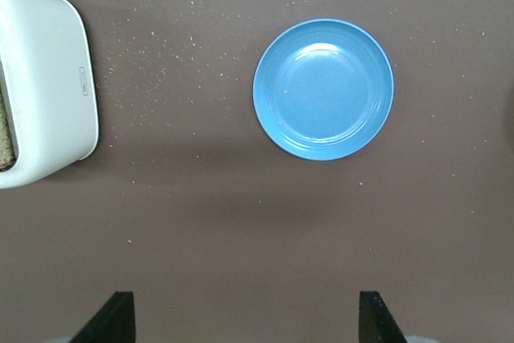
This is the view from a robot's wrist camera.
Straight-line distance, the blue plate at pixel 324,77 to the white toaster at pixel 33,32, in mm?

~360 mm.

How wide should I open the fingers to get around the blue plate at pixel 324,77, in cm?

~19.8 cm.

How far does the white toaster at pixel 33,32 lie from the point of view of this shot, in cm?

~40.7 cm.

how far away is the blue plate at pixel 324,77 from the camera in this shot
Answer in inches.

~21.5 in.

